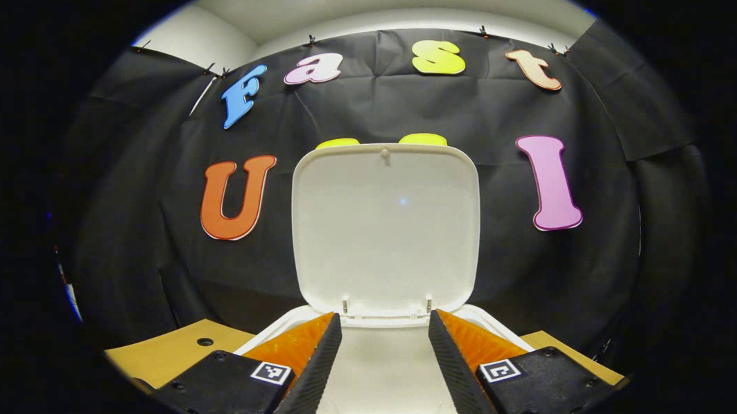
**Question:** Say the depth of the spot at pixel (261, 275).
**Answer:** 53 cm, roughly.

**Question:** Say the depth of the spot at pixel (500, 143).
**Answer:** 56 cm, roughly.

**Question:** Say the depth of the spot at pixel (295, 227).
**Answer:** 22 cm, roughly.

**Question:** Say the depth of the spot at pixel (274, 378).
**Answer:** 6 cm, roughly.

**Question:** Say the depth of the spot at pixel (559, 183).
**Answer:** 46 cm, roughly.

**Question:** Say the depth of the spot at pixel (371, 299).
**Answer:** 20 cm, roughly.

